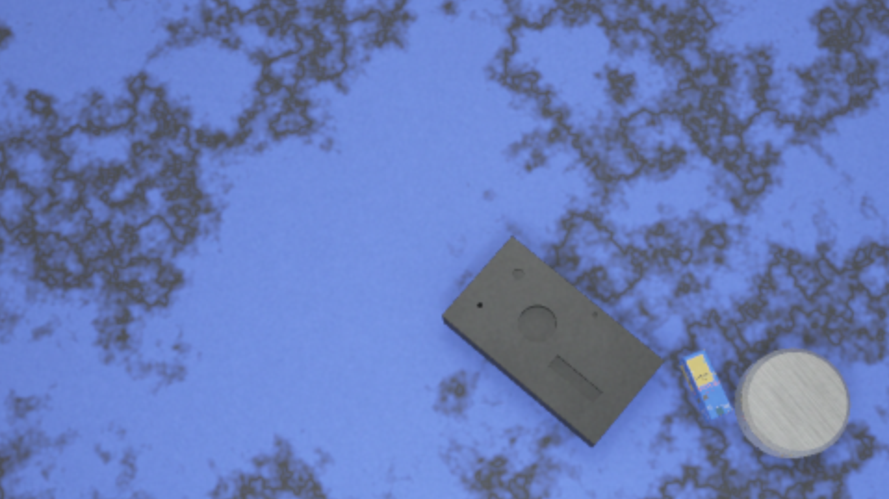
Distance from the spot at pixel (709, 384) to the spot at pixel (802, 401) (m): 0.072
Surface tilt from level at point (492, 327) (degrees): 0
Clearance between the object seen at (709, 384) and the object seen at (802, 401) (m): 0.006
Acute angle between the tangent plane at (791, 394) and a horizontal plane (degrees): 0
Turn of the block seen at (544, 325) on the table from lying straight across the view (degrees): 41
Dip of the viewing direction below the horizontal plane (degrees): 74
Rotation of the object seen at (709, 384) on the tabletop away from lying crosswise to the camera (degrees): 68
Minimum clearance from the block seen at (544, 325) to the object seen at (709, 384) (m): 0.016
